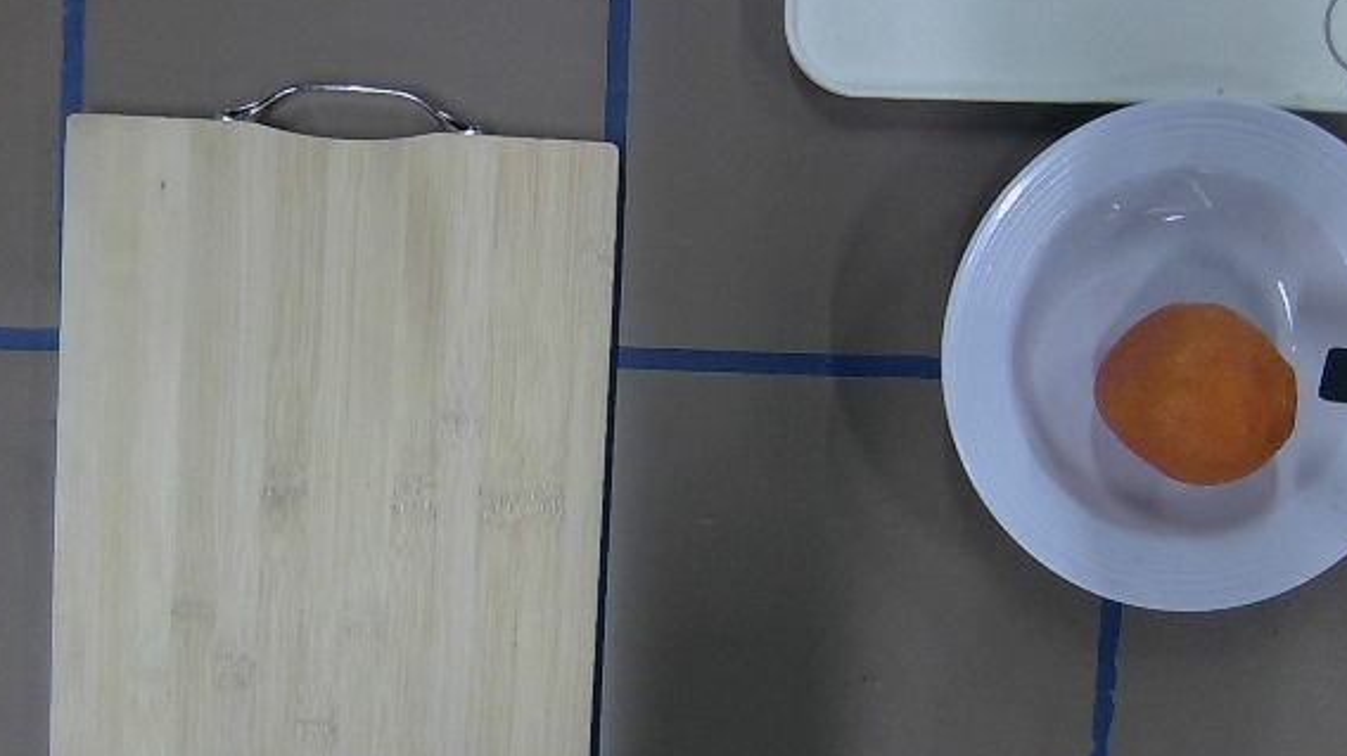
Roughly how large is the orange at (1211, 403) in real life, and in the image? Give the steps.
Physical size ≈ 7.5 cm
Edges: (1128, 332), (1272, 455)
Size in pixels = √((1272 − 1128)² + (455 − 332)²) = 189 px
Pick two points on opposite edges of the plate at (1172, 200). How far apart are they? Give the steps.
Physical size ≈ 21.9 cm
Edges: (1158, 103), (1158, 607)
Size in pixels = 607 − 103 = 504 px
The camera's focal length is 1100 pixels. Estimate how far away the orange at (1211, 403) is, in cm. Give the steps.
Depth = focal length × physical size ÷ size in pixels = 1100 × 7.5 ÷ 189 = 43.7 cm
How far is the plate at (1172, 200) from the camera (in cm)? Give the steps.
Depth = focal length × physical size ÷ size in pixels = 1100 × 21.9 ÷ 504 = 47.8 cm
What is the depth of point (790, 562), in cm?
50.8
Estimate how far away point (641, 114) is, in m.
0.493
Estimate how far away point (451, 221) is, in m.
0.480
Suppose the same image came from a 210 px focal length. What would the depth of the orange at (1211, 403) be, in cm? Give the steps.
Depth = focal length × physical size ÷ size in pixels = 210 × 7.5 ÷ 189 = 8.3 cm
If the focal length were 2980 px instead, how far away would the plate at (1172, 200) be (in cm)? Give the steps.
Depth = focal length × physical size ÷ size in pixels = 2980 × 21.9 ÷ 504 = 129.5 cm
